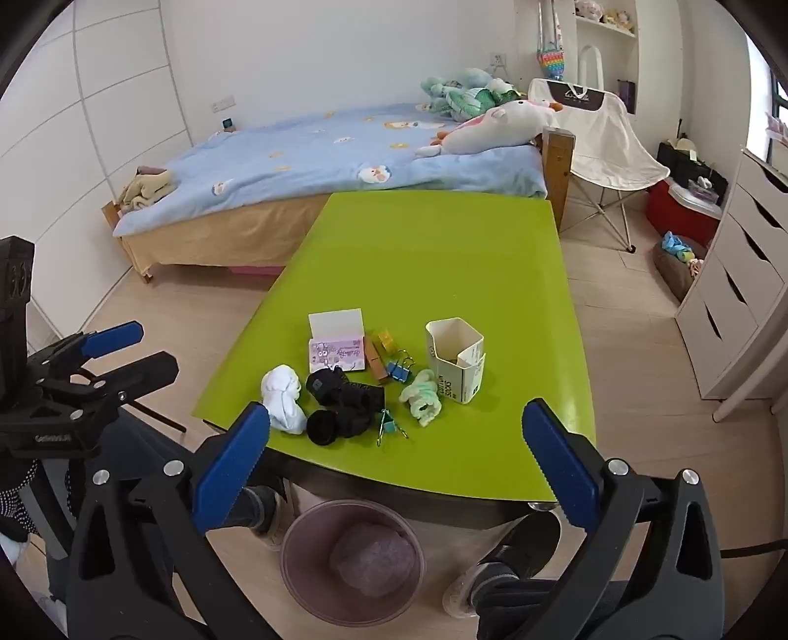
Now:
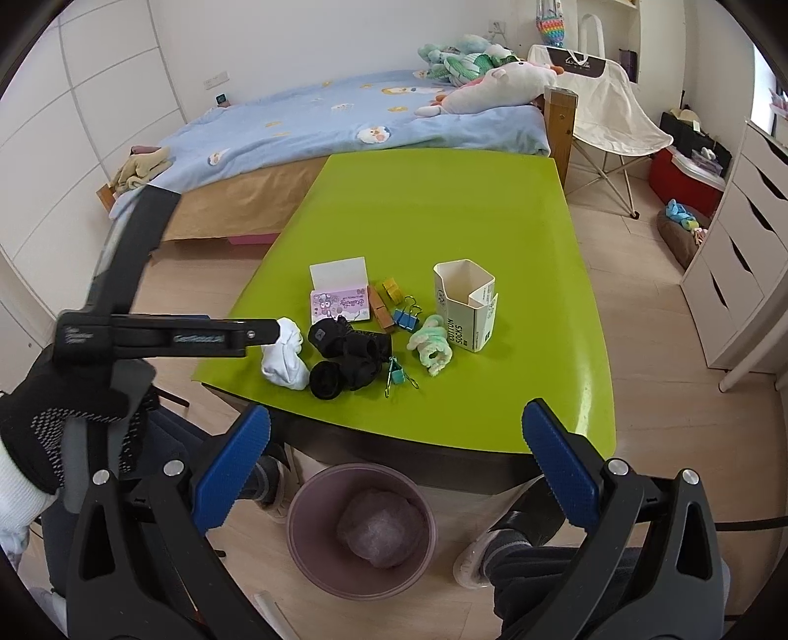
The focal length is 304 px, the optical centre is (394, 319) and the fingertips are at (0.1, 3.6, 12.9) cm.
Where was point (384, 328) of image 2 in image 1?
[378, 380]
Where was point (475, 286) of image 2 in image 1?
[464, 344]
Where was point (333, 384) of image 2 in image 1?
[328, 432]
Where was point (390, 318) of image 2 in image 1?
[384, 370]
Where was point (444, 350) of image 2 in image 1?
[434, 404]
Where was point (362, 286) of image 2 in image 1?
[358, 337]
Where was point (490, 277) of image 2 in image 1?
[479, 336]
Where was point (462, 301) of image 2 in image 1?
[451, 361]
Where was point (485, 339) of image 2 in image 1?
[474, 392]
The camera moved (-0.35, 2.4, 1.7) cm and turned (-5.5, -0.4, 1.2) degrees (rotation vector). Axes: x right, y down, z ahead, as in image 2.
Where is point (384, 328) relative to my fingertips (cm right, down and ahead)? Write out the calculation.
In image 1: (378, 380)
Lens distortion: small
With the camera's turn undone = (378, 380) rotated by (5.5, 0.4, -1.2) degrees = (381, 350)
Disparity in y = 350 - 328 = 22 px
Pixels from centre = 350 - 319 = 31 px
Depth = (focal length * move down - pixels from centre * move ahead) / disparity = (304 * 2.4 - 31 * 1.7) / 22 = (729.6 - 52.7) / 22 = 676.9 / 22 = 30.8 cm
Right of the camera = (x - centre x) * depth / focal length = (384 - 394) * 30.8 / 304 = -1.0 cm
Down from the camera = (y - centre y) * depth / focal length = (328 - 319) * 30.8 / 304 = 0.9 cm
Offset = (right, down, depth) - fingertips = (-1.0, 0.9, 30.8) - (0.1, 3.6, 12.9) = (-1.1, -2.7, 17.9) cm
If I closed now, would that point be between the fingertips? no
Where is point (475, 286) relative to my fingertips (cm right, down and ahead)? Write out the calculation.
In image 1: (464, 344)
Lens distortion: small
With the camera's turn undone = (464, 344) rotated by (5.5, 0.4, -1.2) degrees = (466, 313)
Disparity in y = 313 - 286 = 27 px
Pixels from centre = 313 - 319 = -6 px
Depth = (focal length * move down - pixels from centre * move ahead) / disparity = (304 * 2.4 - (-6) * 1.7) / 27 = (729.6 - (-10.2)) / 27 = 739.8 / 27 = 27.4 cm
Right of the camera ~ 7.5 cm
Down from the camera ~ -3.1 cm
Offset = (right, down, depth) - fingertips = (7.5, -3.1, 27.4) - (0.1, 3.6, 12.9) = (7.4, -6.7, 14.5) cm
If I closed now, would that point be between the fingertips? no
